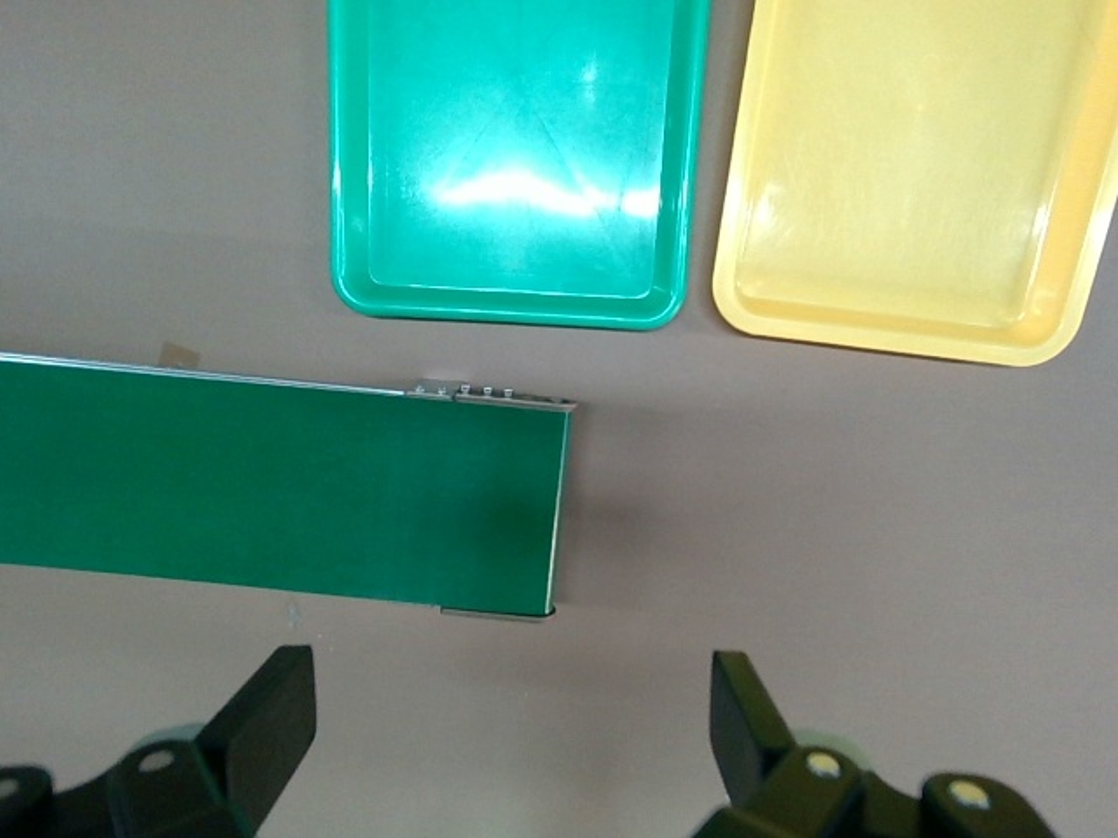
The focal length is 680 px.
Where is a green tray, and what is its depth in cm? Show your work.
Position in the image: (517, 135)
Endpoints: (334, 164), (694, 164)
Span in the image = 694 - 334 = 360 px
Actual span ~ 24.9 cm
Depth = focal length * actual span / span in the image = 680 * 24.9 / 360 = 47.0 cm
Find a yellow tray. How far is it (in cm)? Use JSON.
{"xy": [921, 187], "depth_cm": 48.3}
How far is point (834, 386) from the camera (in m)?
0.515
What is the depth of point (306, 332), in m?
0.514
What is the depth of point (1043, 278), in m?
0.489
